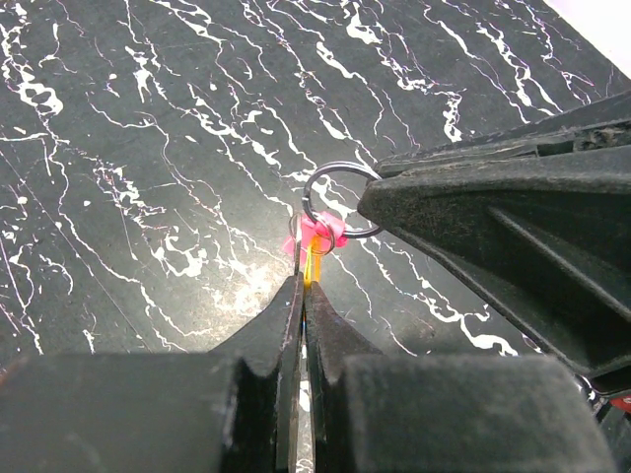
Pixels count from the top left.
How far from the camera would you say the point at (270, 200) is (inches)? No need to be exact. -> 13 in
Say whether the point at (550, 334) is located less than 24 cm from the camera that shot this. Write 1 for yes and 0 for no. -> 1
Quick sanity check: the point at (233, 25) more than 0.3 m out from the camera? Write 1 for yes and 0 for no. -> 1
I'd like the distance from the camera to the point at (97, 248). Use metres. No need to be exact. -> 0.31 m
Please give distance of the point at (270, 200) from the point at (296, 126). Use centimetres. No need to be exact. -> 8 cm
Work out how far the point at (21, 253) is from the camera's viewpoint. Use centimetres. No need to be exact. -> 30 cm
